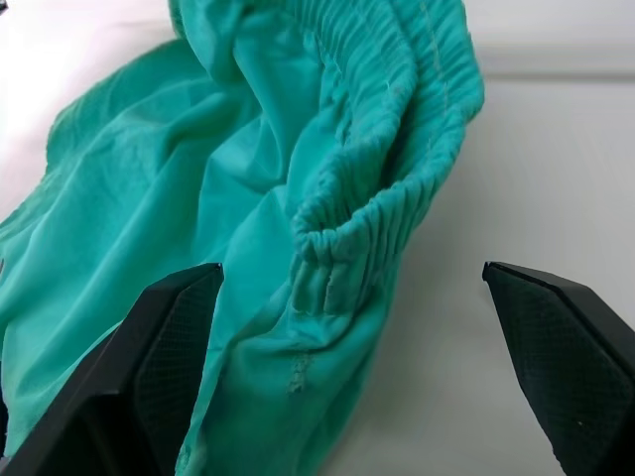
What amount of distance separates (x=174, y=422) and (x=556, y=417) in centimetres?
7.2

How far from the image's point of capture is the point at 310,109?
0.142 meters

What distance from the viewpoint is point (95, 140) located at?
0.180m

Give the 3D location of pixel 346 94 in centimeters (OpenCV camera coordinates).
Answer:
(1.0, -4.5, 12.0)

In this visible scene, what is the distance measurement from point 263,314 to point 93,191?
0.118 m

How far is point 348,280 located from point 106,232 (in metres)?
0.128

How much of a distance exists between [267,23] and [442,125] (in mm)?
99

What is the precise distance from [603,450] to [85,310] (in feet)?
0.484

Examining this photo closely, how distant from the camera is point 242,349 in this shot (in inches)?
3.47

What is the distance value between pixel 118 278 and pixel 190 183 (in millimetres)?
45

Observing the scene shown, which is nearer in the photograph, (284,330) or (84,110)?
(284,330)

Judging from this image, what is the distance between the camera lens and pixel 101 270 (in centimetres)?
14.3

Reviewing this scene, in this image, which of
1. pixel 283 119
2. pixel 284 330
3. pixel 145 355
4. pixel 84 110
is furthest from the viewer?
pixel 84 110

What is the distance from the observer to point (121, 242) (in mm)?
146

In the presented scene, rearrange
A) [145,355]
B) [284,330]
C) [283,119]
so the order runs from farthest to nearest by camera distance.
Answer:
[283,119] > [284,330] > [145,355]

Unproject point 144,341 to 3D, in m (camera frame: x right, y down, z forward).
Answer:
(-0.028, 0.017, 0.064)

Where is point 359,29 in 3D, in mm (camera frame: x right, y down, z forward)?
(13, -61, 112)

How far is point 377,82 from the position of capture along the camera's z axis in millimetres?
100

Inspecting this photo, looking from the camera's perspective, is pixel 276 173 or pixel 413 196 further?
pixel 276 173

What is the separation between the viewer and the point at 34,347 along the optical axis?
144mm

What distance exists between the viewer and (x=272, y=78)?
0.147m

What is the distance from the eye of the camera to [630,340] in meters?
0.063
